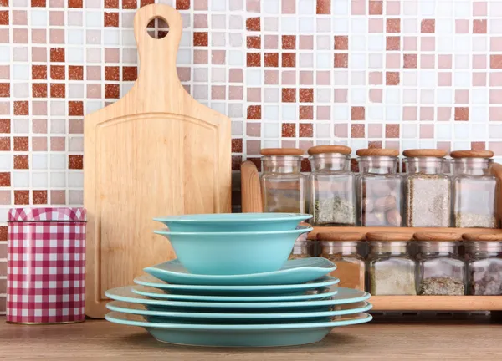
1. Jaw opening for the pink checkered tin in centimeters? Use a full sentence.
The breadth of the pink checkered tin is about 9.4 cm.
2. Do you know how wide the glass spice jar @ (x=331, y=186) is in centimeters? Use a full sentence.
The breadth of the glass spice jar @ (x=331, y=186) is about 5.6 cm.
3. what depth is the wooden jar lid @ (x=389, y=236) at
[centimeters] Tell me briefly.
The depth of the wooden jar lid @ (x=389, y=236) is 131.6 cm.
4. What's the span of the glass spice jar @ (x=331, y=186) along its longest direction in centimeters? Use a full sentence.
The real-world length of the glass spice jar @ (x=331, y=186) comes to approximately 10.1 cm.
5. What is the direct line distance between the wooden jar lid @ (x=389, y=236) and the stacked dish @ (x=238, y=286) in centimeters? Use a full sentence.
Measured in 3D, the distance from the wooden jar lid @ (x=389, y=236) to the stacked dish @ (x=238, y=286) is 30.2 cm.
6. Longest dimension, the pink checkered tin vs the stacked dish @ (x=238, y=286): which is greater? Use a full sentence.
Regardless of how they appear in the image, the bigger of the pink checkered tin and the stacked dish @ (x=238, y=286) is the stacked dish.
